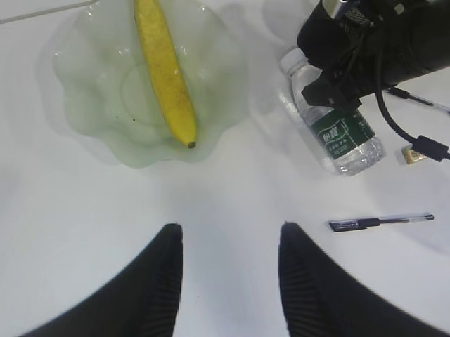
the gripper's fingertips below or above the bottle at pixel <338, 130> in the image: Below
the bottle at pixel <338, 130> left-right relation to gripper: Right
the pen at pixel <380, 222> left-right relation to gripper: Right
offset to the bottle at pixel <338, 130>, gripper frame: 13cm to the right, 5cm down, 31cm forward
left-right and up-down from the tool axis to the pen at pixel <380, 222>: 20cm to the right, 17cm down
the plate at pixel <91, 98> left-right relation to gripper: Left
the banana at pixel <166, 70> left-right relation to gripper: Left
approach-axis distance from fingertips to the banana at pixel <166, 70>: 32cm
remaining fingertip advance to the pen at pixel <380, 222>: 29cm
